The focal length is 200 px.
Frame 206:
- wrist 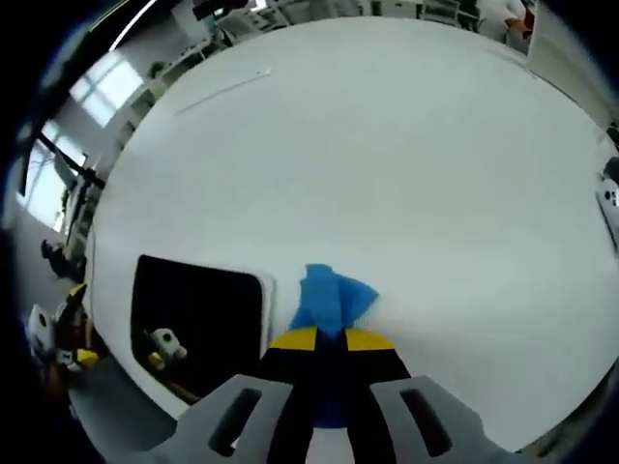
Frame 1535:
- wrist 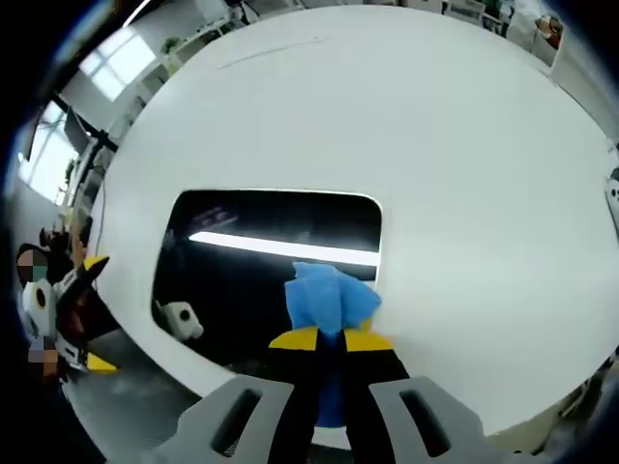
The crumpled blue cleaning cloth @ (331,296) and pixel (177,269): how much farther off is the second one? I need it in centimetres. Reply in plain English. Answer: The distance from the camera to pixel (177,269) exceeds that to the crumpled blue cleaning cloth @ (331,296) by 6.6 cm.
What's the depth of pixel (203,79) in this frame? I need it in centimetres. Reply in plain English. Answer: From the viewpoint of this photo, pixel (203,79) is 34.2 cm away.
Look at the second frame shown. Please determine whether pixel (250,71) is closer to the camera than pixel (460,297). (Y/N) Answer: N.
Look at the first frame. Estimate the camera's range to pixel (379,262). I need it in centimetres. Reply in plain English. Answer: Seen from the camera, pixel (379,262) lies at a depth of 14.8 cm.
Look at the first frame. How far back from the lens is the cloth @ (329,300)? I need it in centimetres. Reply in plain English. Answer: The cloth @ (329,300) is at a depth of 10.9 cm.
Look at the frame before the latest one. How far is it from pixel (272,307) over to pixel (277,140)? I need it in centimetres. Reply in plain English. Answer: Between pixel (272,307) and pixel (277,140), the distance is 18.0 cm.
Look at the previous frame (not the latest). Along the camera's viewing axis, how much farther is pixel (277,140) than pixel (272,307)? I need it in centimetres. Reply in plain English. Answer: Pixel (277,140) sits deeper in the scene than pixel (272,307), by 6.4 cm.
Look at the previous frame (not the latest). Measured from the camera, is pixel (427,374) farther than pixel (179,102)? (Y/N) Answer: N.
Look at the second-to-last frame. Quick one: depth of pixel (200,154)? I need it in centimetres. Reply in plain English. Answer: The distance from the camera to pixel (200,154) is 24.9 cm.
